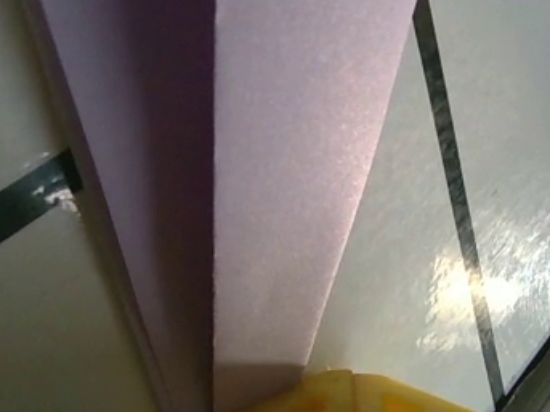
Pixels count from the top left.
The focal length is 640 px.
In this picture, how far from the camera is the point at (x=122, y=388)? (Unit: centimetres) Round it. Approximately 7 centimetres
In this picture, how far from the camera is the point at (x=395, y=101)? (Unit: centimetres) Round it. Approximately 9 centimetres
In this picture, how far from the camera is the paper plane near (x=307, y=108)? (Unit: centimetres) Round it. Approximately 7 centimetres
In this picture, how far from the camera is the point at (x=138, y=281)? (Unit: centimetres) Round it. Approximately 7 centimetres
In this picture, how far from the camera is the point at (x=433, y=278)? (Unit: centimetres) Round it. Approximately 10 centimetres
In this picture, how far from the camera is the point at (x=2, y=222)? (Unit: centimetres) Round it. Approximately 6 centimetres
